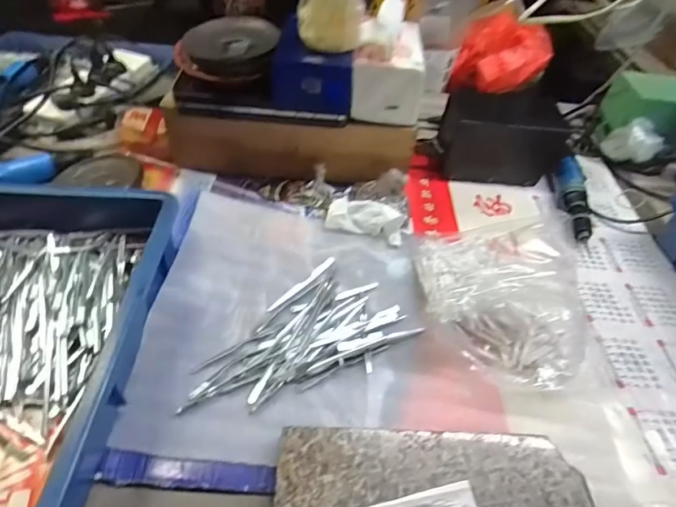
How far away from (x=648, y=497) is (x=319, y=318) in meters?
0.329

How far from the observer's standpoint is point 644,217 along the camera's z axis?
63.3 centimetres

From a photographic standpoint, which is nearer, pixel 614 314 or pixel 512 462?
pixel 512 462

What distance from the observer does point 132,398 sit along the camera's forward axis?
14.70 inches

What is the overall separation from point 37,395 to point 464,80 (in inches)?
35.14

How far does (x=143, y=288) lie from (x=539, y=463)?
1.228ft

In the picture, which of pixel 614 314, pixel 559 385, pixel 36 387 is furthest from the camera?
pixel 614 314

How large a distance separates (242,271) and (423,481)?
0.291 m

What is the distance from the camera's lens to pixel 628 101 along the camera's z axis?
2.328ft

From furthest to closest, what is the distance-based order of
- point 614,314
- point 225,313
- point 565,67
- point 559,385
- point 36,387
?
point 565,67
point 614,314
point 225,313
point 559,385
point 36,387

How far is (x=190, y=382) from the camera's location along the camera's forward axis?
39.1 centimetres

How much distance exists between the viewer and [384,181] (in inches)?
22.38

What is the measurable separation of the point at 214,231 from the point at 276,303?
126mm

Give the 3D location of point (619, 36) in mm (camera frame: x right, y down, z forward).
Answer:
(772, -595, 1143)

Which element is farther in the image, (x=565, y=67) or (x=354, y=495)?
(x=565, y=67)

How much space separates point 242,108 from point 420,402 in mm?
409

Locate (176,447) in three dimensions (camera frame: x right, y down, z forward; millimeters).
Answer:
(-137, 164, 354)

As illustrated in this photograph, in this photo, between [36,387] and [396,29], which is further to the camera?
[396,29]

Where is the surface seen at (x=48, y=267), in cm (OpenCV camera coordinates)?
(-30.6, 1.5, 44.2)

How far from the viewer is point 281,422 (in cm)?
37.4

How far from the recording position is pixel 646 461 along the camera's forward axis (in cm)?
37.9

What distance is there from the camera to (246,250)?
511 millimetres

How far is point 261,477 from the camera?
1.124 feet
